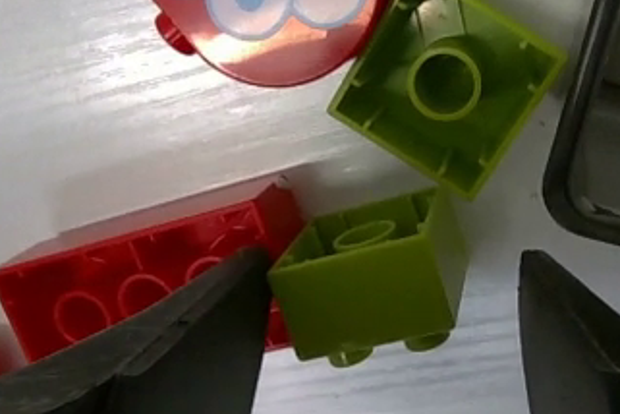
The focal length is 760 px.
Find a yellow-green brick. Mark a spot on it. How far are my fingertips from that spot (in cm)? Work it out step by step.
Where the fingertips would meet: at (390, 270), depth ≈ 14.9 cm
Yellow-green brick: at (367, 275), depth ≈ 13.9 cm
Ahead = object depth - fingertip depth = 13.9 - 14.9 = -1.0 cm
Right of the fingertips ≈ -0.4 cm
Down from the fingertips ≈ 0.0 cm
Total distance = √(ahead² + right² + down²) = √((-1.0)² + (-0.4)² + 0.0²) = 1.1 cm
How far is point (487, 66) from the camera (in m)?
0.137
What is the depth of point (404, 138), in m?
0.140
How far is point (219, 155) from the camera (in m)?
0.168
